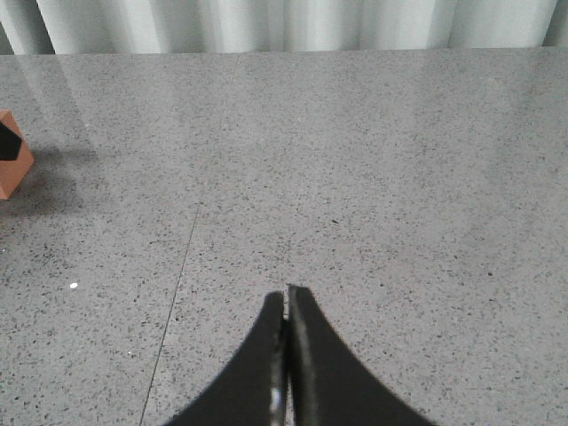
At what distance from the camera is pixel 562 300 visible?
314 millimetres

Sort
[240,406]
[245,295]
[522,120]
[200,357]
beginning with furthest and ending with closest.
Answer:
1. [522,120]
2. [245,295]
3. [200,357]
4. [240,406]

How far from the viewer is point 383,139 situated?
0.468m

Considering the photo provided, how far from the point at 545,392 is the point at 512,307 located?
61 millimetres

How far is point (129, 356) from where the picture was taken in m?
0.291

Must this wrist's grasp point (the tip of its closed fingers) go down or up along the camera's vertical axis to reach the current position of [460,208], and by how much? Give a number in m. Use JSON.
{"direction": "up", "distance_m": 0.027}

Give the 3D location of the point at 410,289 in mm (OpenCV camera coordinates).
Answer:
(96, 64, 324)

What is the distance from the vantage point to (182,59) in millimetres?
629

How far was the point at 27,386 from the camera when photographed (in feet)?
0.910

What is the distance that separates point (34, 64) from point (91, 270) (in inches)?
16.87

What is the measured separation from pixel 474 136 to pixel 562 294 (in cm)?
20.4

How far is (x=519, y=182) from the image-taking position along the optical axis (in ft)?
1.348

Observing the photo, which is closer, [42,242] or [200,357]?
[200,357]

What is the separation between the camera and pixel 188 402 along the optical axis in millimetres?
267

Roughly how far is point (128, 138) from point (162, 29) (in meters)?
0.231

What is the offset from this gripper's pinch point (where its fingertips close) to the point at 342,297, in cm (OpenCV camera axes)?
(4.2, 3.8, 20.4)

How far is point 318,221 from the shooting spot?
0.379 metres

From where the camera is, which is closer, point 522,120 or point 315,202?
point 315,202

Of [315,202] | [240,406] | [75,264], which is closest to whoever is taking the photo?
[240,406]

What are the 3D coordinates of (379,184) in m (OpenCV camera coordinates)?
(0.093, -0.018, 0.415)

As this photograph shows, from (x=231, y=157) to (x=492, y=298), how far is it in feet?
0.887

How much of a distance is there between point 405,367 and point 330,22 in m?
0.495

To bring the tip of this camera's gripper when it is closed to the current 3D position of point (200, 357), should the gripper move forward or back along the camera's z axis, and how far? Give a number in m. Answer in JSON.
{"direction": "forward", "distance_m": 0.172}

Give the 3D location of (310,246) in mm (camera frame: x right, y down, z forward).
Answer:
(24, 36, 358)

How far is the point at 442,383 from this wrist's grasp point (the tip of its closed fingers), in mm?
199

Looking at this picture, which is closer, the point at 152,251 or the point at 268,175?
the point at 152,251

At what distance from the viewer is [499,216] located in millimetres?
379
